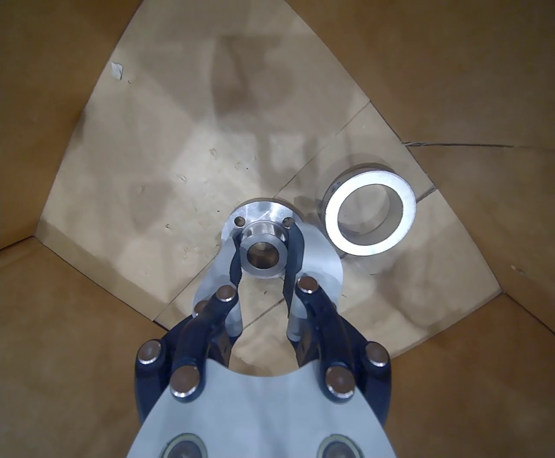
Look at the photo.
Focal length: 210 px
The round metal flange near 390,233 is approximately 55 mm in width.
